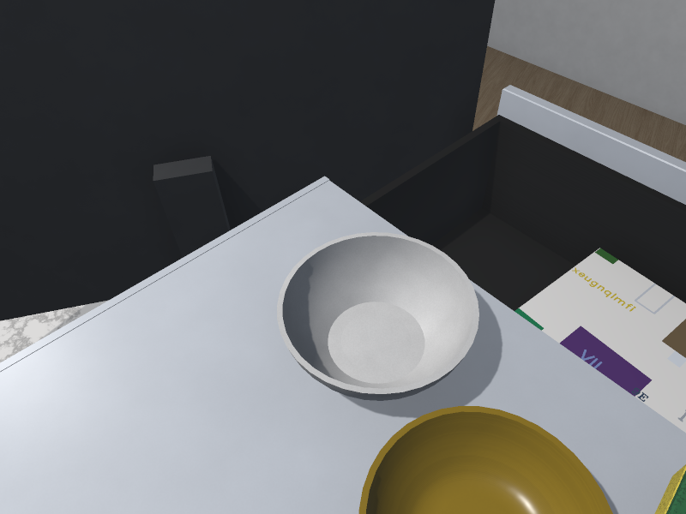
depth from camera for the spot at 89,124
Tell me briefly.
468 millimetres from the camera.
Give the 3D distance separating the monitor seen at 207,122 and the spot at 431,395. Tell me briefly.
About 335 millimetres, straight-line.
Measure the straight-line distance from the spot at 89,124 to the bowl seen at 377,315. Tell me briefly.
approx 324 millimetres
